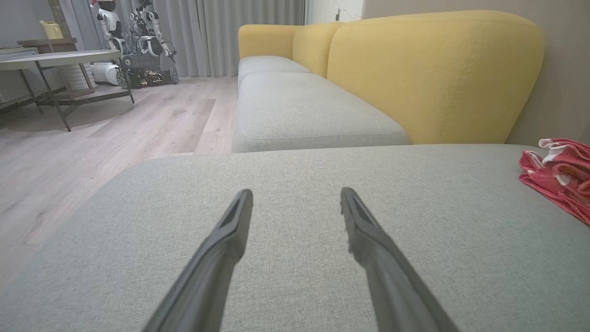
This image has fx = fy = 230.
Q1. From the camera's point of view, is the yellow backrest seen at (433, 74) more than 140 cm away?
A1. nope

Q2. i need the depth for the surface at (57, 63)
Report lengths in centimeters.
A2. Somewhere near 134.2 cm.

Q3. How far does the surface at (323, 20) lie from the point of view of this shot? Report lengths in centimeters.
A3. Close to 243.5 cm.

